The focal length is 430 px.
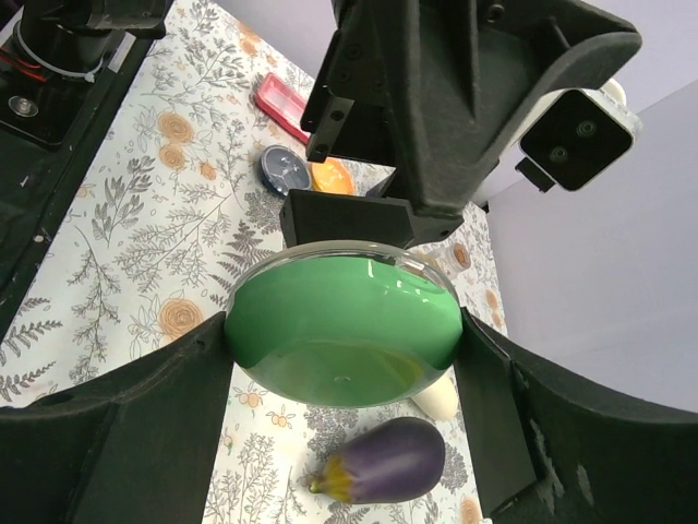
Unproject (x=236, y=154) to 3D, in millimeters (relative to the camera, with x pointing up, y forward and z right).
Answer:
(133, 505, -134)

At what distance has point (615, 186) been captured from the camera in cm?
76.2

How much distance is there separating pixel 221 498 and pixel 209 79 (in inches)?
18.14

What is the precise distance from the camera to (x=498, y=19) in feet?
0.449

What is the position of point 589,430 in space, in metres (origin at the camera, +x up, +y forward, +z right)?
(-0.024, 0.063, 0.036)

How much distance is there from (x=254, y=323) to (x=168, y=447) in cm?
3.5

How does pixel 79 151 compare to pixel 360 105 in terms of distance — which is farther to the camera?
pixel 79 151

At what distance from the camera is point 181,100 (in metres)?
0.480

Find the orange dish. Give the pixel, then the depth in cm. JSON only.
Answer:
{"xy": [329, 176], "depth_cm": 59.1}

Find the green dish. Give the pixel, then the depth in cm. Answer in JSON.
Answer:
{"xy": [340, 323], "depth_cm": 10.6}

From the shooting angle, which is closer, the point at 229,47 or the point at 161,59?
the point at 161,59

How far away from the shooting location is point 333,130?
18.9cm

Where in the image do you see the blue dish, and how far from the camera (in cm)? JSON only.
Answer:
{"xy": [286, 168], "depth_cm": 53.3}

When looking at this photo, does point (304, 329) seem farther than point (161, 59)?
No

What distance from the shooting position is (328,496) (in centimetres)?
38.3

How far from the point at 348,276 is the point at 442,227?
14.0cm

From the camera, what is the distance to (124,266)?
0.363m

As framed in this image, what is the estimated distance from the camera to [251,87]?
1.876 ft

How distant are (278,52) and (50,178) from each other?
41.5 centimetres

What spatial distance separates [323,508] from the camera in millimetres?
399
